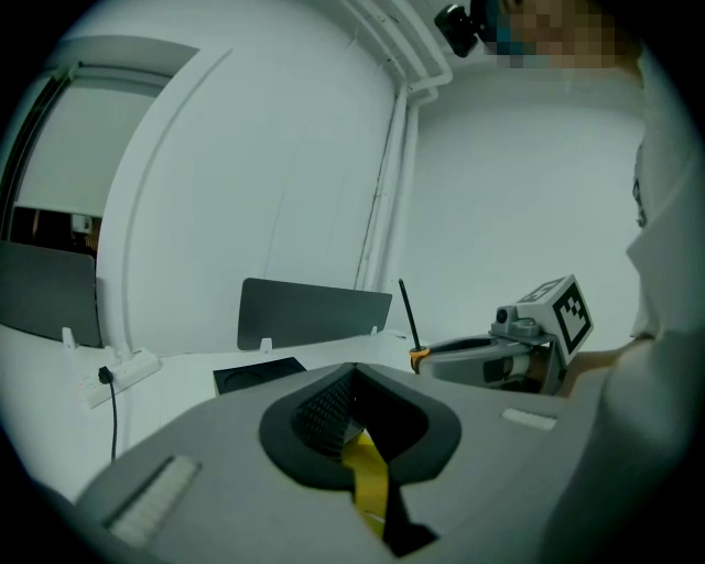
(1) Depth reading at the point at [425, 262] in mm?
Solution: It's about 1012 mm away.
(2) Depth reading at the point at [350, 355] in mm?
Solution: It's about 642 mm away.
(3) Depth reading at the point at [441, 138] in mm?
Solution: It's about 978 mm away.
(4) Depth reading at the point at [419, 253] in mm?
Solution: It's about 1041 mm away.
